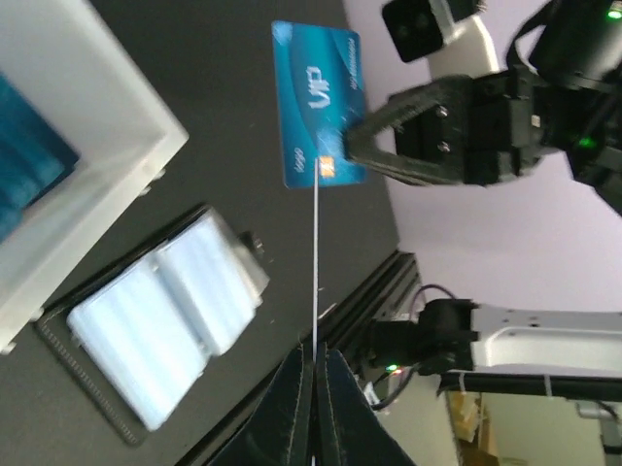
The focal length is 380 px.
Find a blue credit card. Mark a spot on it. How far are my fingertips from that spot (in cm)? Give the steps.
Where the fingertips would meet: pixel (314, 367), depth ≈ 9.6 cm
Blue credit card: pixel (318, 70), depth ≈ 20.4 cm
Ahead = object depth - fingertip depth = 20.4 - 9.6 = 10.8 cm
Right of the fingertips ≈ 0.3 cm
Down from the fingertips ≈ -12.2 cm
Straight-line distance = sqrt(ahead^2 + right^2 + down^2) = sqrt(10.8^2 + 0.3^2 + (-12.2)^2) = 16.3 cm
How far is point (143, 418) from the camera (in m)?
0.241
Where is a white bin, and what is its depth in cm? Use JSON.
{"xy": [61, 55], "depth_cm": 18.5}
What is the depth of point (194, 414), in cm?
28.5
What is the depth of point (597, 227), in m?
0.648
